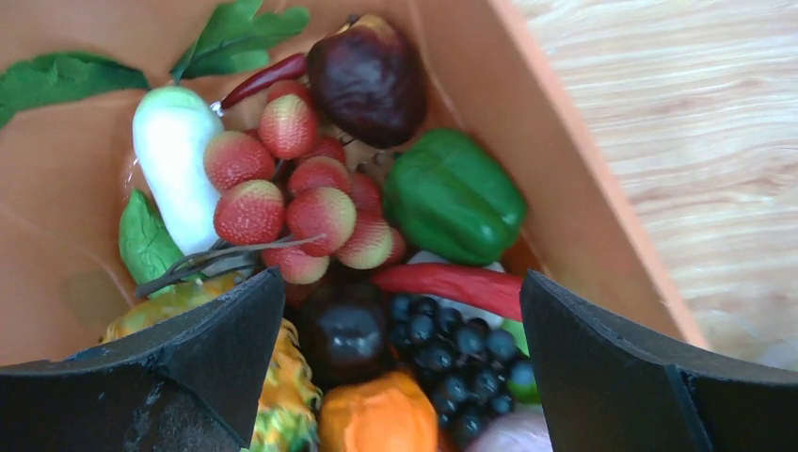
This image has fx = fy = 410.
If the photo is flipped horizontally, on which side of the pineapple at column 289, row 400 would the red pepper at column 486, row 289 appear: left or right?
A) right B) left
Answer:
B
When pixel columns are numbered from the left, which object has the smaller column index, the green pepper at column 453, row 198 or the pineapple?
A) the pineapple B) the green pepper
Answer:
A
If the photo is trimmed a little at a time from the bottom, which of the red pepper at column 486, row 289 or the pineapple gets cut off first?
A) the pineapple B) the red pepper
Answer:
A
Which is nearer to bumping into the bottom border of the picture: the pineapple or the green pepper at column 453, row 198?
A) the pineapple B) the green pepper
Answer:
A
